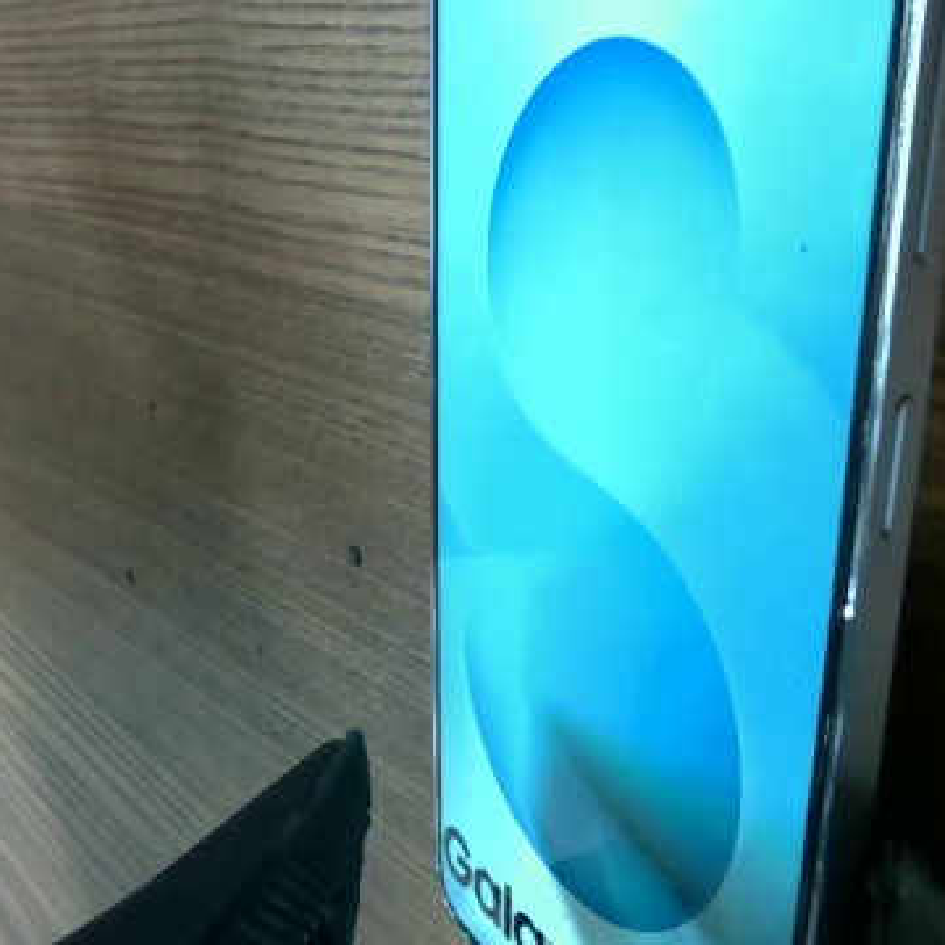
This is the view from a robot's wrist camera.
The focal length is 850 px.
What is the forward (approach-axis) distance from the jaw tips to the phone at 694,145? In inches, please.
It's 0.2 in.
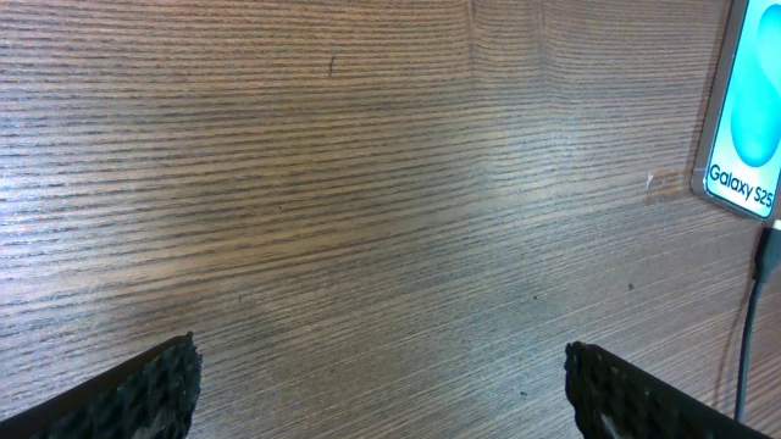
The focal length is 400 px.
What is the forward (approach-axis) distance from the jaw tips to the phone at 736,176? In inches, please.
It's 5.5 in.
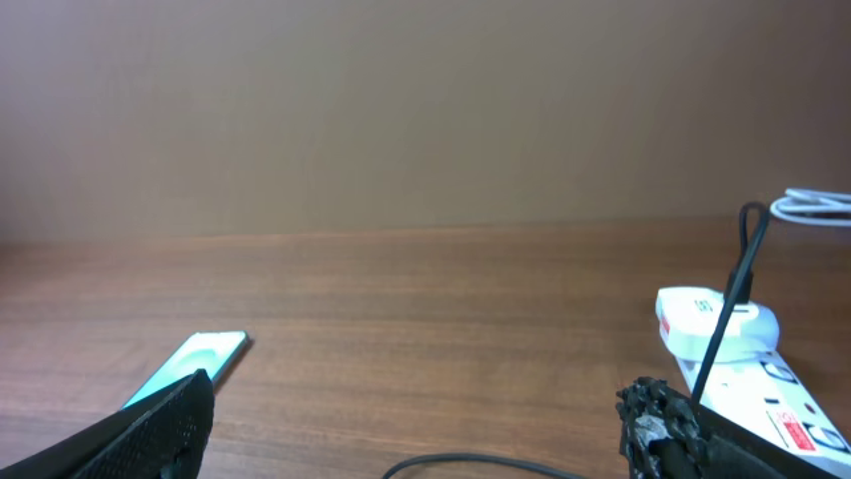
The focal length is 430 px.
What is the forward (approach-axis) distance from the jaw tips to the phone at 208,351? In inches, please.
It's 10.3 in.
